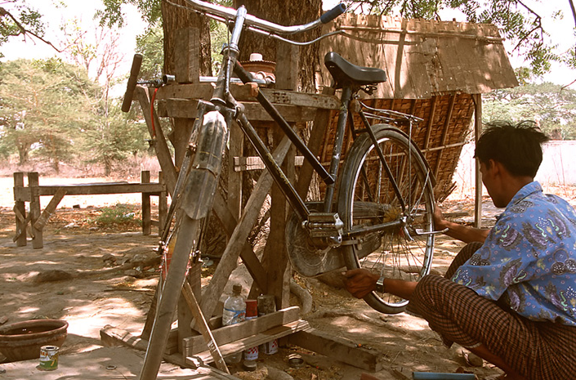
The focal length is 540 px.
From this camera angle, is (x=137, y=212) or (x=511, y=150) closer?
(x=511, y=150)

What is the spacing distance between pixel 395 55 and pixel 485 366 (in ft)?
12.2

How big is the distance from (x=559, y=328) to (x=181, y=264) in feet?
5.95

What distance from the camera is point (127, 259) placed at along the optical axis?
6207 mm

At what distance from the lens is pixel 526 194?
2.80 metres

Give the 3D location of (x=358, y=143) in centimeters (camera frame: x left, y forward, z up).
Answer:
(-46, 352, 30)

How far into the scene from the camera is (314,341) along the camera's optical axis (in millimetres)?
3544

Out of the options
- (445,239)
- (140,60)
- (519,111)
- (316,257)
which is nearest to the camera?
(140,60)

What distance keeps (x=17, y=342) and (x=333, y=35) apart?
4170 mm

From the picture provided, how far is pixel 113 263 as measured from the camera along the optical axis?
6.10m

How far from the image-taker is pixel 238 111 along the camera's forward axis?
2.53 meters

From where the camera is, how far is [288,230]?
10.7 feet

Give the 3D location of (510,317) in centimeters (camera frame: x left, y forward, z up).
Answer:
(-106, 260, -61)

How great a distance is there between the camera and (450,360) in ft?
11.7

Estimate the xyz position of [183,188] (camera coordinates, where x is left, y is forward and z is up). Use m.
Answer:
(0.47, 2.41, 0.01)

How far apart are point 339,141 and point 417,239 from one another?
4.59 feet

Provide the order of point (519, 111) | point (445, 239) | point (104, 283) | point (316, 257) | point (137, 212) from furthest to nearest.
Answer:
point (519, 111) > point (137, 212) > point (445, 239) > point (104, 283) > point (316, 257)

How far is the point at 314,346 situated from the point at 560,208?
1713 millimetres

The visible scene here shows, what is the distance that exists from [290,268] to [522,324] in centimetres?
143

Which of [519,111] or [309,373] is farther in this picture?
[519,111]

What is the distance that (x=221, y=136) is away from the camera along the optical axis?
2.26 metres

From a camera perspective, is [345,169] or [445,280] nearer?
[445,280]

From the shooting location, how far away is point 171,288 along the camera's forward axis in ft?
7.11
